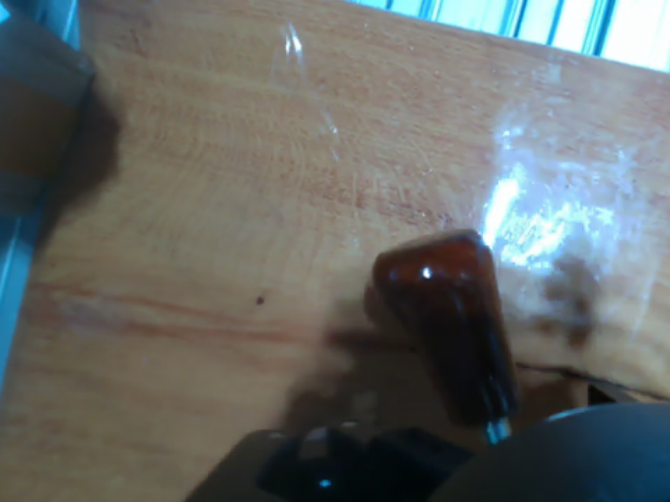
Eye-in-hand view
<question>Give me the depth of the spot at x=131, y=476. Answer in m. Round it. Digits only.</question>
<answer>0.37</answer>
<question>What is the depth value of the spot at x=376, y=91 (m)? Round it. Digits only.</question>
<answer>0.35</answer>
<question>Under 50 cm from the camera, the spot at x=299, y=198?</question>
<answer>yes</answer>
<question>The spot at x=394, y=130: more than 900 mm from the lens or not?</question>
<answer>no</answer>
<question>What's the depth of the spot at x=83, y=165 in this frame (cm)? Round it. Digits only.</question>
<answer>38</answer>
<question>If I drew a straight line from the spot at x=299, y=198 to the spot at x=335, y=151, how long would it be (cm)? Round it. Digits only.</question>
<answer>3</answer>
